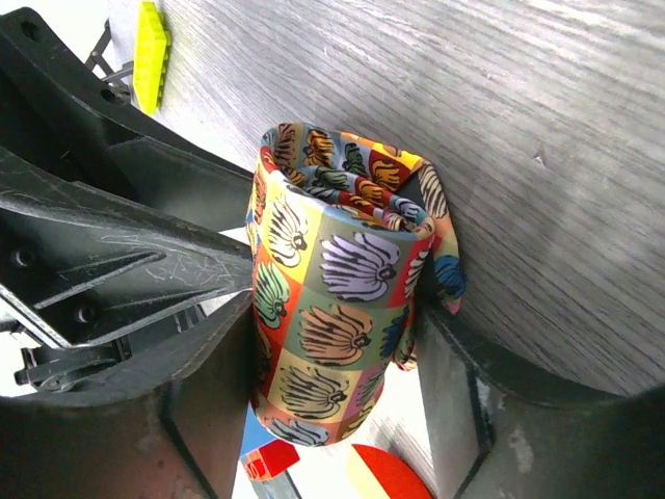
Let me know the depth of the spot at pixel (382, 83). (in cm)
14.4cm.

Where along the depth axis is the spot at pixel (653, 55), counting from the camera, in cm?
8.0cm.

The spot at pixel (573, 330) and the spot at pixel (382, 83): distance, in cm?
9.2cm.

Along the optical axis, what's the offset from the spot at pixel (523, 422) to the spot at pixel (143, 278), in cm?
10.3cm.

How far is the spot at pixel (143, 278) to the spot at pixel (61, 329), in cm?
3.6cm.

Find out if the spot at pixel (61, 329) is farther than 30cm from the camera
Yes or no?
No.

